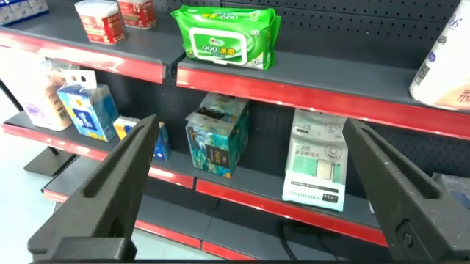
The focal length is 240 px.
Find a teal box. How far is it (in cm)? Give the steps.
Position in the image: (89, 103)
Edges: (79, 84), (110, 139)
Size in pixels = √((110 - 79)² + (139 - 84)²) = 63 px
Real size ≈ 20.6 cm
Depth = focal length × real size / size in pixels = 240 × 20.6 / 63 = 78.5 cm
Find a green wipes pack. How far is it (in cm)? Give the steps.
Position in the image: (229, 34)
Edges: (182, 36), (275, 39)
Size in pixels = √((275 - 182)² + (39 - 36)²) = 93 px
Real size ≈ 18.3 cm
Depth = focal length × real size / size in pixels = 240 × 18.3 / 93 = 47.2 cm
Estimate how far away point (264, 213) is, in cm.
105.4
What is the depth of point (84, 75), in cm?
77.1
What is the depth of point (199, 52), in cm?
48.9
